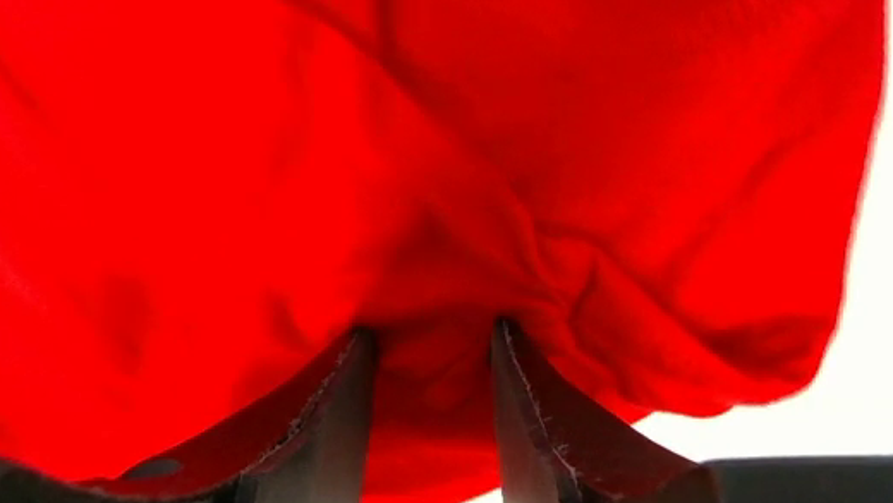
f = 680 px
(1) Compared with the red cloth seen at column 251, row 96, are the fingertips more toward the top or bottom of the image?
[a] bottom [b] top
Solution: a
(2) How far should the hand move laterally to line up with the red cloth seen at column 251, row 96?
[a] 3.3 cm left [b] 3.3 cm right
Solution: a
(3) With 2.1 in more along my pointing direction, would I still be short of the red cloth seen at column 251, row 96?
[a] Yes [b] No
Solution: b
